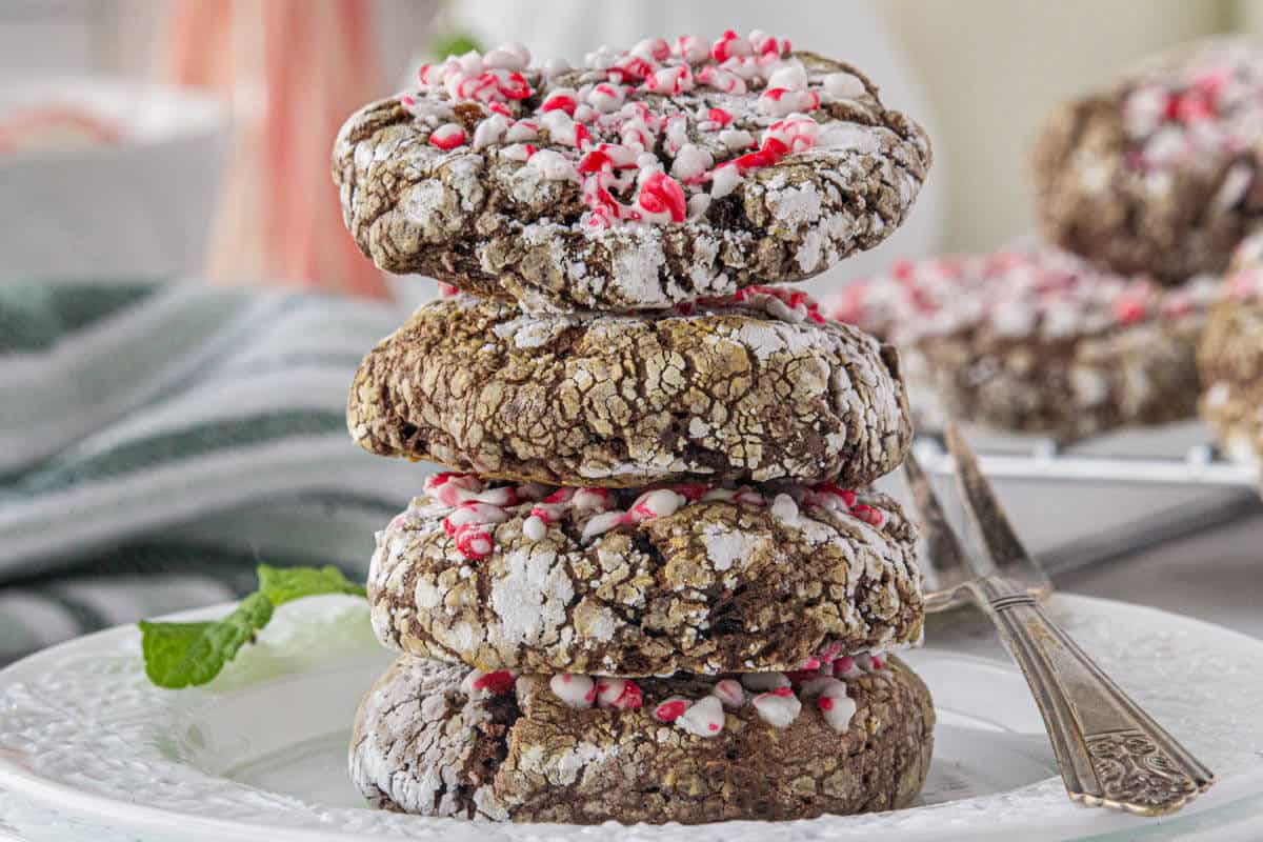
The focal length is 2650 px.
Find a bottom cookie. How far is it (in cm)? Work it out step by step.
Pixel: (643, 741)
Edge pixels: (349, 752), (930, 741)
Apparent span = √((930 − 349)² + (752 − 741)²) = 581 px
True span ≈ 6.4 cm
Depth = focal length × true span ÷ apparent span = 2650 × 6.4 ÷ 581 = 29.2 cm
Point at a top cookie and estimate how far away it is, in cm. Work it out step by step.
Pixel: (626, 173)
Edge pixels: (339, 183), (929, 158)
Apparent span = √((929 − 339)² + (183 − 158)²) = 591 px
True span ≈ 6.4 cm
Depth = focal length × true span ÷ apparent span = 2650 × 6.4 ÷ 591 = 28.7 cm
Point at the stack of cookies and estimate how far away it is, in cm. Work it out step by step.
Pixel: (638, 442)
Edge pixels: (619, 51), (650, 821)
Apparent span = √((650 − 619)² + (821 − 51)²) = 771 px
True span ≈ 8.3 cm
Depth = focal length × true span ÷ apparent span = 2650 × 8.3 ÷ 771 = 28.5 cm
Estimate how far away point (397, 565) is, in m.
0.29
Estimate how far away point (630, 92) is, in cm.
30.0
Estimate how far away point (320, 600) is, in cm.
36.5
